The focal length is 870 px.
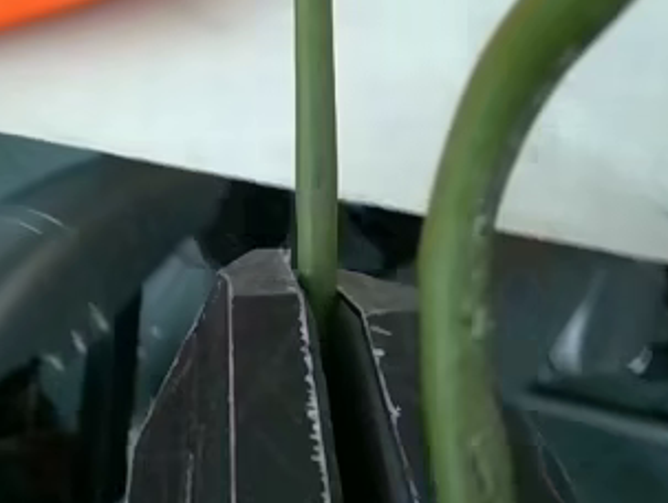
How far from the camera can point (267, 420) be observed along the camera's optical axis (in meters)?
0.06

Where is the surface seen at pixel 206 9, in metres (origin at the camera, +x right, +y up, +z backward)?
(-0.026, 0.049, -0.173)

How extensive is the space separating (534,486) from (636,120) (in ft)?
0.31

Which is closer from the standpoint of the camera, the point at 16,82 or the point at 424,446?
the point at 424,446

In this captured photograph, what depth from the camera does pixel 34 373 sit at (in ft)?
1.46

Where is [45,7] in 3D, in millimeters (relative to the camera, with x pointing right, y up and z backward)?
(-60, 51, -176)

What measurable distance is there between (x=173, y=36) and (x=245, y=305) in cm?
11.6

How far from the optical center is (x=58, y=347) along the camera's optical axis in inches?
18.31

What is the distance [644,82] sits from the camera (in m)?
0.14

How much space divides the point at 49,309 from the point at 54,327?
10 mm

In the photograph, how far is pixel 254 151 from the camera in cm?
17.1

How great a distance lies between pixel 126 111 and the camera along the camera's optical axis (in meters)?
0.18

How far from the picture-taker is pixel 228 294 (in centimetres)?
7.9

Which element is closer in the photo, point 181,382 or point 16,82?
point 181,382

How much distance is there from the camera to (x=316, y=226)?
0.09 m

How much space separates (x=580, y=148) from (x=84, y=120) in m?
0.10

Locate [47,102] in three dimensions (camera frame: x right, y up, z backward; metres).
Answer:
(-0.066, 0.034, -0.193)

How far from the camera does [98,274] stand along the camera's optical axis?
499mm

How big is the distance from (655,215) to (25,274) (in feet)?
1.29
